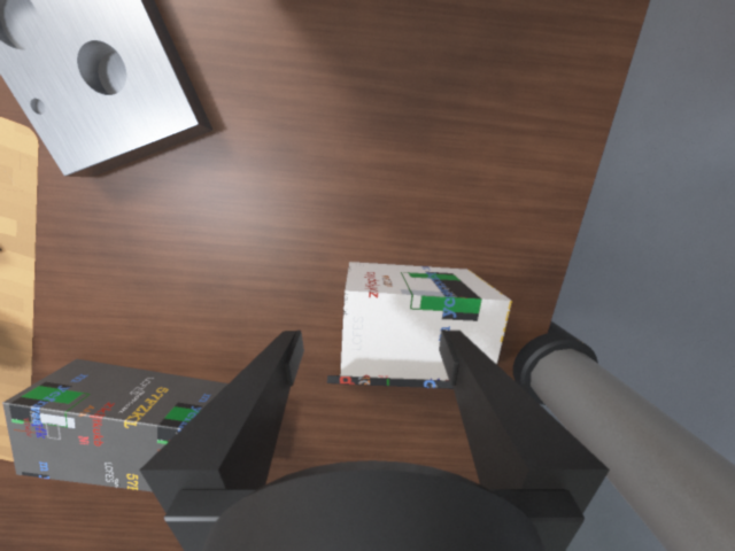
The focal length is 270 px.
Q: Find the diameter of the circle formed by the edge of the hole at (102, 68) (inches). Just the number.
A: 1.4
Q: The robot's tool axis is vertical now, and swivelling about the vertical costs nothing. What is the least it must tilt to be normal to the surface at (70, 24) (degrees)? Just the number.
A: 0
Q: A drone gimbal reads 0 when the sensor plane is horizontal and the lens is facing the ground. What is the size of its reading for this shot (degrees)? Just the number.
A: 17
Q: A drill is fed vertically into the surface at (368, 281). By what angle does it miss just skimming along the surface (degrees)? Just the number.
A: 0
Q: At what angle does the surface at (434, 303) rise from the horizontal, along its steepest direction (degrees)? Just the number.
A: 0
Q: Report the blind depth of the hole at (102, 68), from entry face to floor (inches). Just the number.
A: 0.7
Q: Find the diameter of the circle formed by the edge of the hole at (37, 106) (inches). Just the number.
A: 0.5
